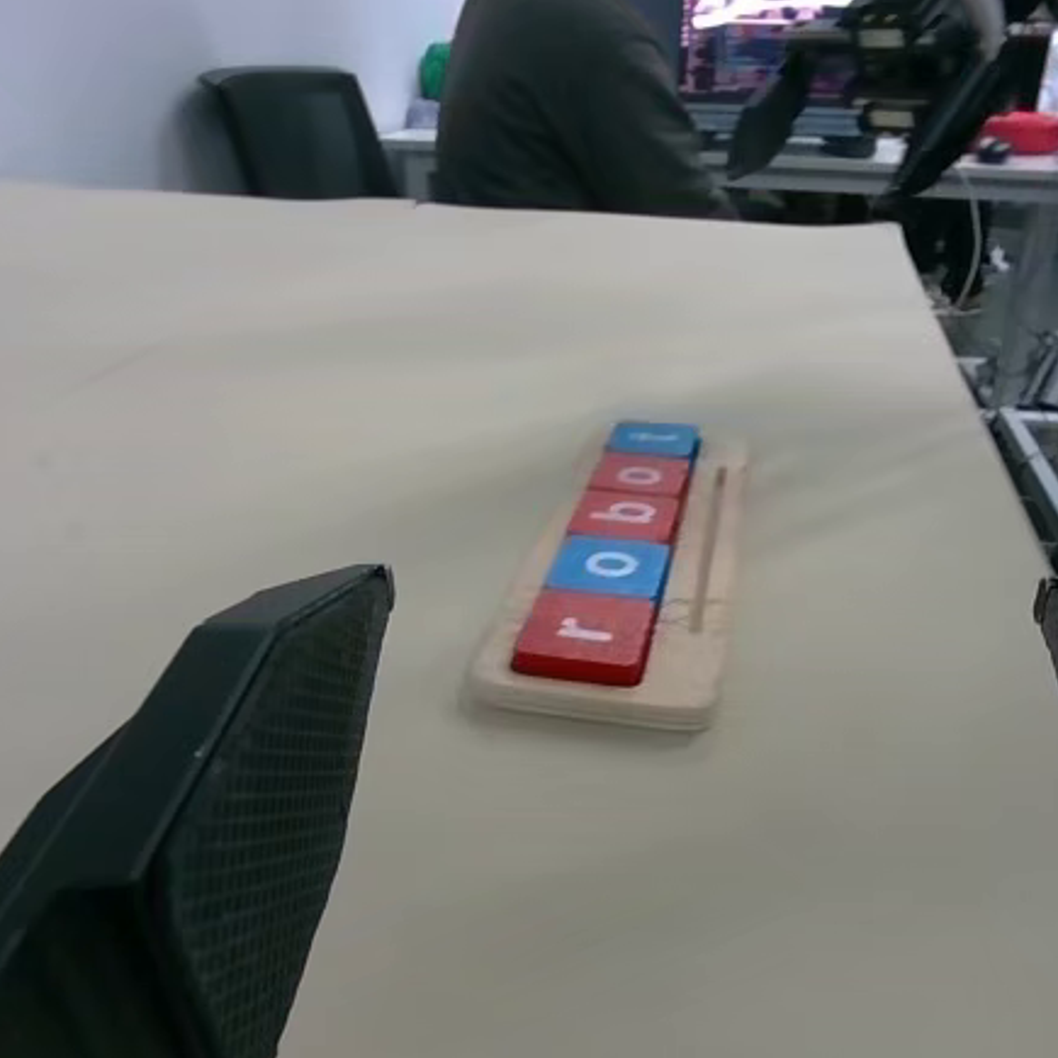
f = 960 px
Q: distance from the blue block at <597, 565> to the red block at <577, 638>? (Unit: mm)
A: Roughly 33mm in a straight line.
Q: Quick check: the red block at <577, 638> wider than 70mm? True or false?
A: false
